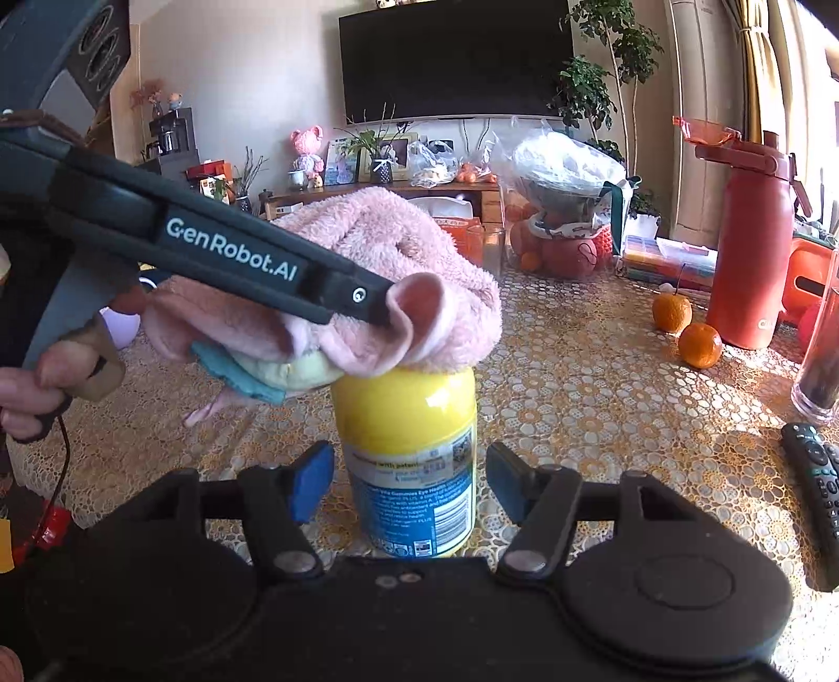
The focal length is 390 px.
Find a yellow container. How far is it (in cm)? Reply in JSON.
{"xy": [406, 427], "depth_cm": 14.0}
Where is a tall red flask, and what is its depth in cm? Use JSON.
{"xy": [735, 299], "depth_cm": 33.1}
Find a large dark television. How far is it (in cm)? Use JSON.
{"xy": [441, 57], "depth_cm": 148.7}
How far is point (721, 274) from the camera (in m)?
0.348
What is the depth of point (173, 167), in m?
2.074
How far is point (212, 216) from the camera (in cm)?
7.6
